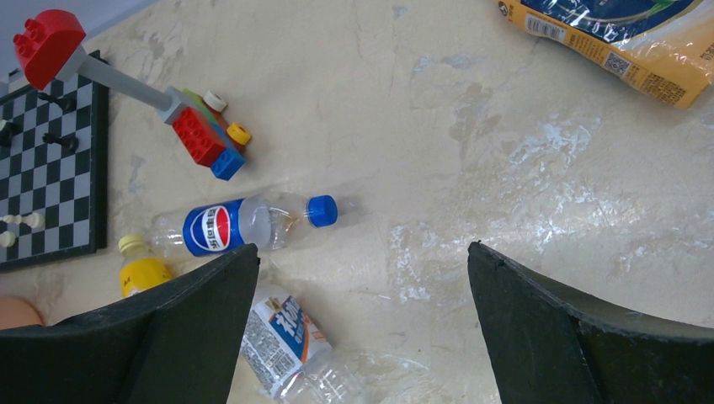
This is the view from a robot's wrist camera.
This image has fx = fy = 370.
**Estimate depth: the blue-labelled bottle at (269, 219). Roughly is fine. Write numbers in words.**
three hundred fifty-six millimetres

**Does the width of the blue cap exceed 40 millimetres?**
no

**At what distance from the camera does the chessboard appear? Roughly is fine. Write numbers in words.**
five hundred sixty-four millimetres

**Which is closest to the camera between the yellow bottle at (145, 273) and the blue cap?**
the blue cap

